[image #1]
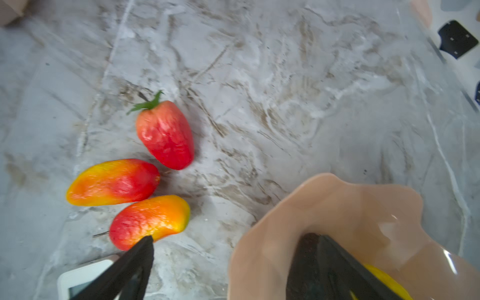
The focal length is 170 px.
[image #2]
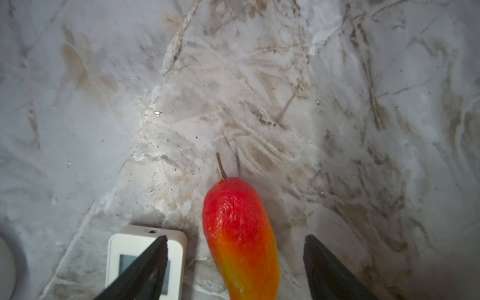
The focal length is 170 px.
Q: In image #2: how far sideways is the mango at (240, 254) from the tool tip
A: right by 0.3 cm
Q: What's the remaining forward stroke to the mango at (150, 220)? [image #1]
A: 5.5 cm
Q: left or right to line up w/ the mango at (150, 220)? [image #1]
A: left
